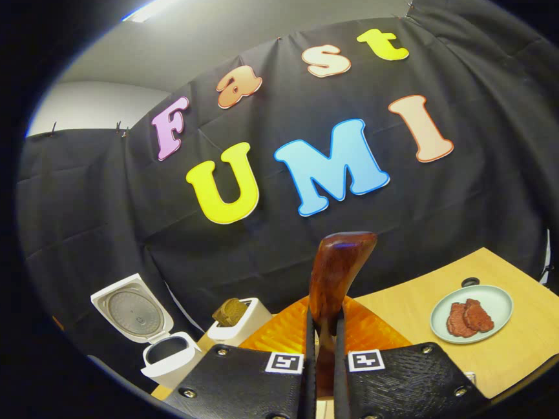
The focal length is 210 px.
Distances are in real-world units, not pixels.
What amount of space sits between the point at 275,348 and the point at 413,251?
73.4 centimetres

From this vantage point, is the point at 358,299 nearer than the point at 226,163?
Yes

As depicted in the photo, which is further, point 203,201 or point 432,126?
point 203,201

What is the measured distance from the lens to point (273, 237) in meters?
0.795

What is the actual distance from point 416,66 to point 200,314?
5.679 ft

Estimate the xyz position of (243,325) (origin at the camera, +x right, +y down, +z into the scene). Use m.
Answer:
(-0.114, 0.346, 0.466)

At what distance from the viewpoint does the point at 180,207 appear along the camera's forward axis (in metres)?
0.880

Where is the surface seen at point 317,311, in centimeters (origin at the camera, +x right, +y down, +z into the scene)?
(1.8, 6.2, 9.8)

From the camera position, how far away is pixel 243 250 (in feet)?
2.746

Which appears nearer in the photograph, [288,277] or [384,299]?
[384,299]

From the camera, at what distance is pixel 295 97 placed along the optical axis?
70.9cm

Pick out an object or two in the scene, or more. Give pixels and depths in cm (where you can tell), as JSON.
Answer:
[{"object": "rice cooker", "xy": [166, 357]}, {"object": "wooden table", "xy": [541, 334]}, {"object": "toaster", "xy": [246, 320], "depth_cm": 48.9}]

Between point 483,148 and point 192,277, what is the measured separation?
1437mm

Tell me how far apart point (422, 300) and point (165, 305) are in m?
1.188

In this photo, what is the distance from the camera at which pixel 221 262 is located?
87.1 centimetres

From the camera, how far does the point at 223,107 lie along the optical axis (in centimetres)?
79.5

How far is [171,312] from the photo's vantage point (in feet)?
2.977

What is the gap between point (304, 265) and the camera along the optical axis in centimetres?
77.1
